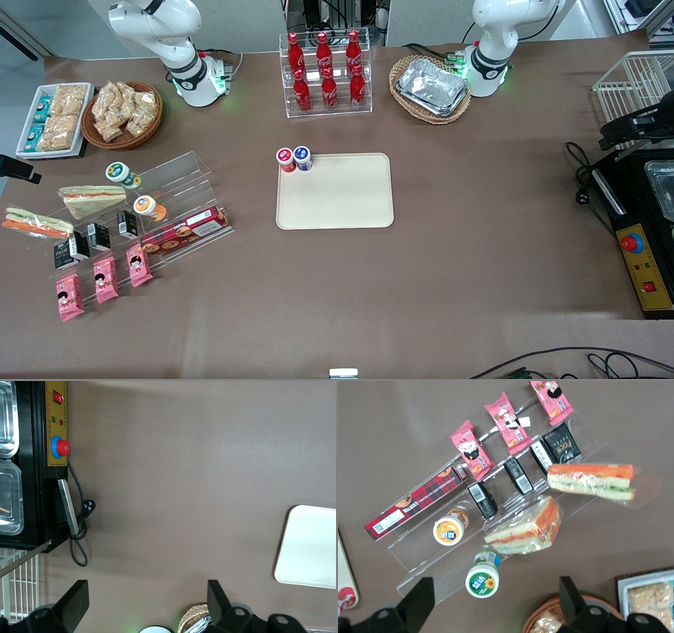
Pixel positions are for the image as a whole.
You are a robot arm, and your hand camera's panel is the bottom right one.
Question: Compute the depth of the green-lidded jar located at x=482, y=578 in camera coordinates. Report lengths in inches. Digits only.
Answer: 13.9

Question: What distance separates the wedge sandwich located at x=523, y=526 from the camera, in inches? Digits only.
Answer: 12.8

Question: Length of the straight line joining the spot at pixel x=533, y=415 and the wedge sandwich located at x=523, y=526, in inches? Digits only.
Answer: 12.6

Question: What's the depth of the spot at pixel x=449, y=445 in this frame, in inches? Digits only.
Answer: 21.1

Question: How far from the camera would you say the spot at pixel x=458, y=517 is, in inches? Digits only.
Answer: 16.8

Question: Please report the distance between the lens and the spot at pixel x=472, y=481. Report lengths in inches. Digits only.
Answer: 21.6

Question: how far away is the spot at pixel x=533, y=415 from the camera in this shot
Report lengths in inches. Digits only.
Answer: 20.3

